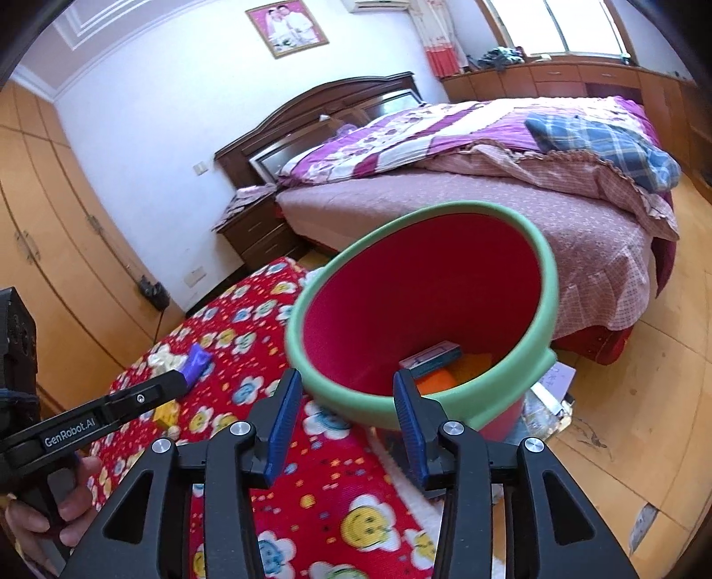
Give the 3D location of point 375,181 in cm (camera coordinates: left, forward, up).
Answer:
(-9.7, 96.0, 46.1)

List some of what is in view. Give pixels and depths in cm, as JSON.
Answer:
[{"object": "purple wrapper", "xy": [198, 359], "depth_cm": 31.3}, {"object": "red smiley-patterned cloth", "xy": [249, 338], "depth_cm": 31.7}, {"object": "teal box", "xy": [433, 359], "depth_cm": 38.1}]

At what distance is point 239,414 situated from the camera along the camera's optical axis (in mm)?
225

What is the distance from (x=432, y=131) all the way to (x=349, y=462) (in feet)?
4.770

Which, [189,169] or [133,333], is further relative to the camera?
[189,169]

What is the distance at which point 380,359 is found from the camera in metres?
0.387

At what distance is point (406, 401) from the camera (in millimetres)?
94

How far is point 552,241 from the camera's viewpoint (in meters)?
0.378

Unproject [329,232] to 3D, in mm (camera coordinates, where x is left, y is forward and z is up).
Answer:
(96, 1265, 341)

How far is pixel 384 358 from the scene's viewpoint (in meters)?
0.391

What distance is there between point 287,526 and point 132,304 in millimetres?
1524

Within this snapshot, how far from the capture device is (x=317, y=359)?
0.805 ft

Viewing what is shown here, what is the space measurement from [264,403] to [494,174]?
0.707 m

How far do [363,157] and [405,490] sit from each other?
133.6cm

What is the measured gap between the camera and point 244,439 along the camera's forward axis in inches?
2.75

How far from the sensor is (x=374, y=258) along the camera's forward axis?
12.99 inches

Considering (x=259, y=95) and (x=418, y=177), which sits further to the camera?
(x=259, y=95)

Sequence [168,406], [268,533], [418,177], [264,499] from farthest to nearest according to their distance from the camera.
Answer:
[418,177] > [168,406] > [264,499] > [268,533]
